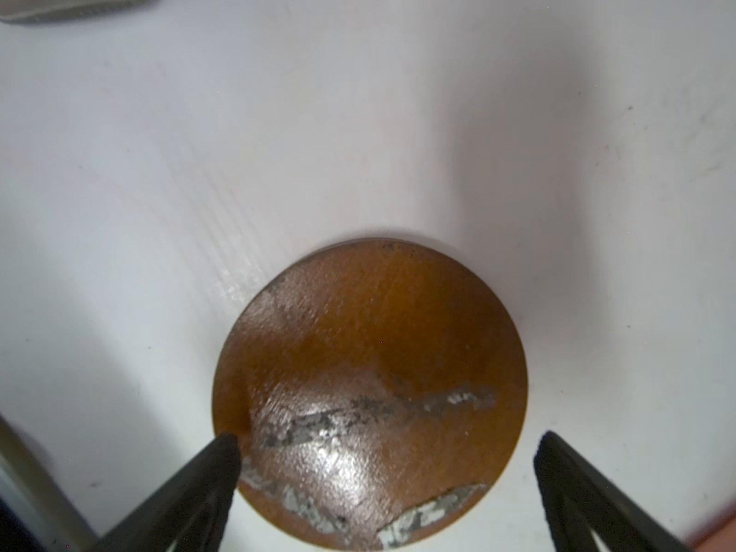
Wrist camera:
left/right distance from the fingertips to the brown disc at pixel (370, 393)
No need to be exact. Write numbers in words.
Four millimetres to the left.
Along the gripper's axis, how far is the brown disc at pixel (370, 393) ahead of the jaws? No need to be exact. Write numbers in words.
Eighteen millimetres.
